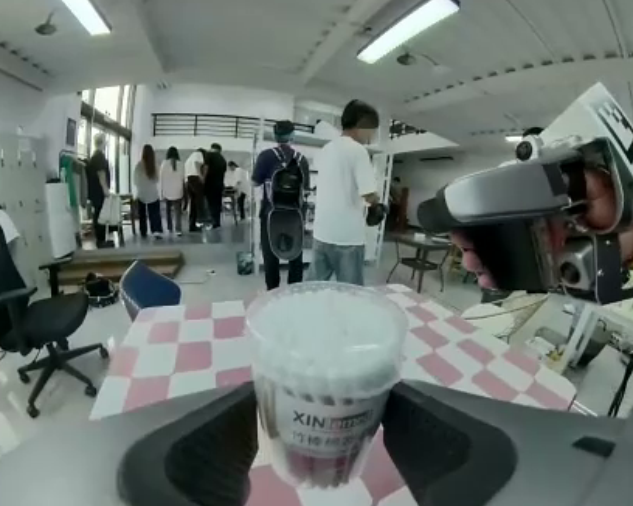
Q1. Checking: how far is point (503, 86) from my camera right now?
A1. about 229.9 cm

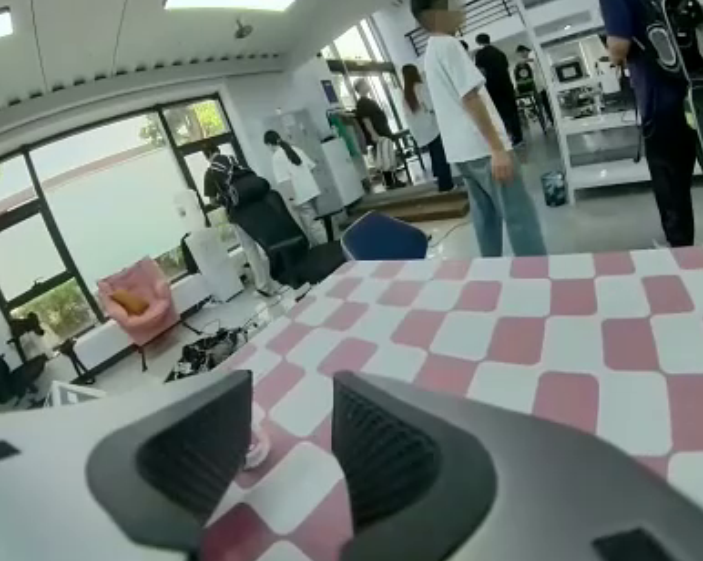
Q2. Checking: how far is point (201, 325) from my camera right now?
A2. about 248.9 cm

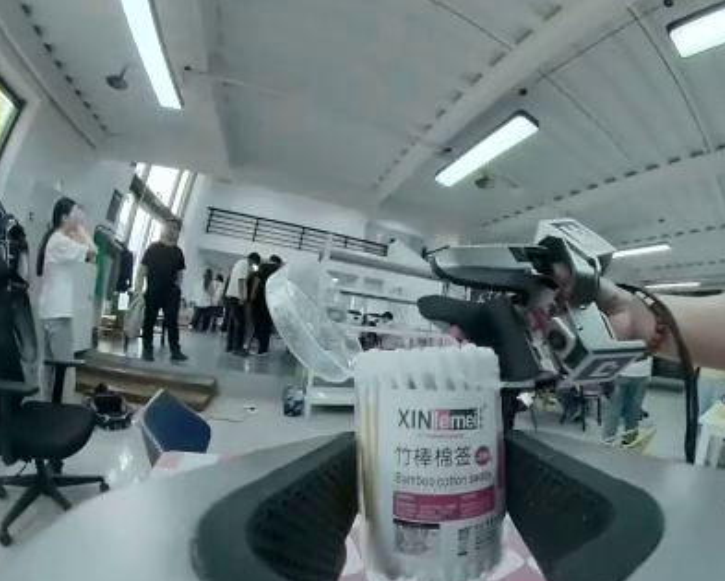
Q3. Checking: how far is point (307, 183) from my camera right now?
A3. about 377.0 cm

